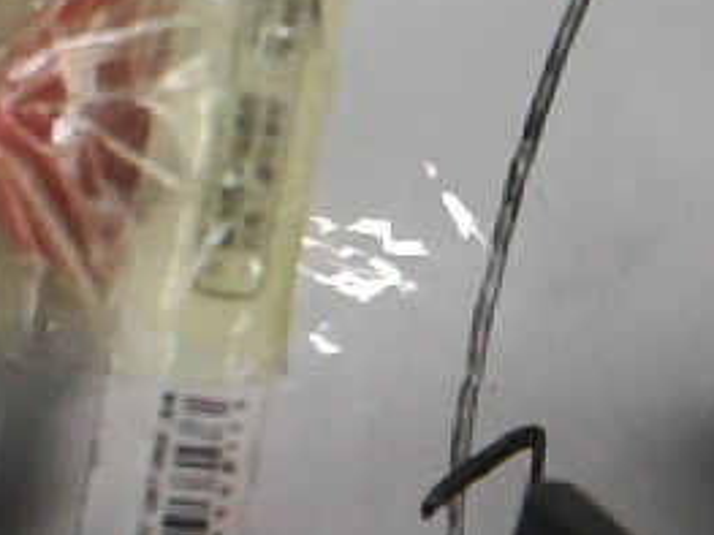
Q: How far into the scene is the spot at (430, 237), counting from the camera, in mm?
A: ~169 millimeters
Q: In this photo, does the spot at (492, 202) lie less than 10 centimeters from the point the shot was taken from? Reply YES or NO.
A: NO
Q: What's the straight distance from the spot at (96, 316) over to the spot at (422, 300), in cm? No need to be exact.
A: ~6 centimeters
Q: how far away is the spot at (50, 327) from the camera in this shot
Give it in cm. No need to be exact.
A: ~12 centimeters
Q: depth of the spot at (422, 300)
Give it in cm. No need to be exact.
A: ~17 centimeters
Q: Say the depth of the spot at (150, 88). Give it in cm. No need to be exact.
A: ~11 centimeters
